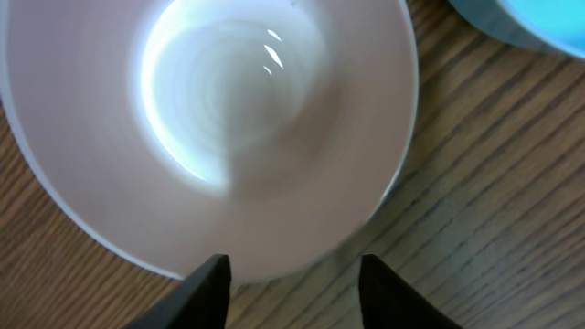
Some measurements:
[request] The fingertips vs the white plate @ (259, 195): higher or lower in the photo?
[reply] In the photo, the fingertips appear lower than the white plate @ (259, 195).
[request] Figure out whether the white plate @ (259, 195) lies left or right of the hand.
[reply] Left, I think.
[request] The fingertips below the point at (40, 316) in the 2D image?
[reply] No.
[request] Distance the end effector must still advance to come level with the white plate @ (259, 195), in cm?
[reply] About 5cm along the axis.
